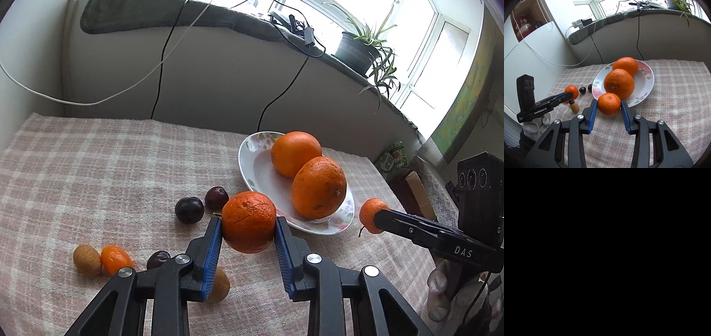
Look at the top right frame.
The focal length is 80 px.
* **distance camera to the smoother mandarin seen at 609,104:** 10.6 cm
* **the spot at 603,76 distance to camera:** 26.8 cm
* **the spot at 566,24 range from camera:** 45.4 cm
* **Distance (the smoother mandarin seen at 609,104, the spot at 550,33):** 60.1 cm
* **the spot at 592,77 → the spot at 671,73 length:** 29.8 cm
